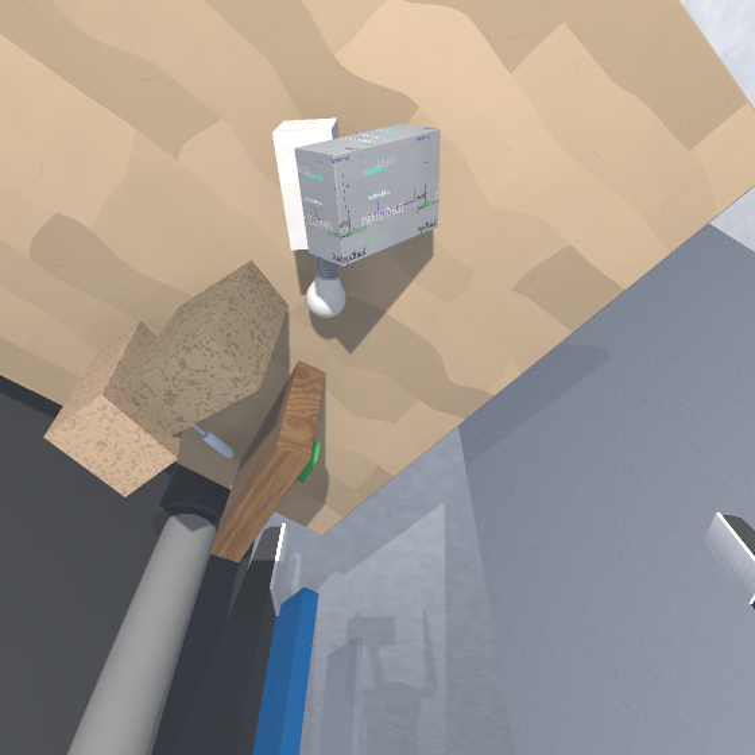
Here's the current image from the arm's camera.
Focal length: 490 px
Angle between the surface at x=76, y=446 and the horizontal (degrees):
18
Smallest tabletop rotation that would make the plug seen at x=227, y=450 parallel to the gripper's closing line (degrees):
54
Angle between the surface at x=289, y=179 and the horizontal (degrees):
0
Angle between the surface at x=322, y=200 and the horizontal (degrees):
45
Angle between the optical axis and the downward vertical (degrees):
36
